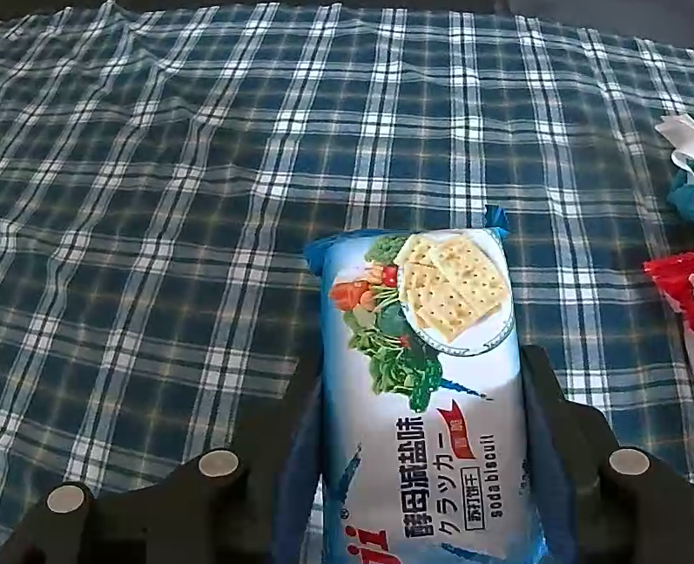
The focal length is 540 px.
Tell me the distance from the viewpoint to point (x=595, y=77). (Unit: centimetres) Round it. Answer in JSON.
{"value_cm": 24}
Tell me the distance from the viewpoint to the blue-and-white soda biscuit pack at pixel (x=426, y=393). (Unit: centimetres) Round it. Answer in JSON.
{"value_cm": 10}
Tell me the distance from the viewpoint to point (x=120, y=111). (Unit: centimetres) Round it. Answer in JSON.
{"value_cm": 24}
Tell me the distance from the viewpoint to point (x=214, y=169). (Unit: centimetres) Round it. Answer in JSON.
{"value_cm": 21}
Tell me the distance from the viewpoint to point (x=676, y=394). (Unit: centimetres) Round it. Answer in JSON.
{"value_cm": 15}
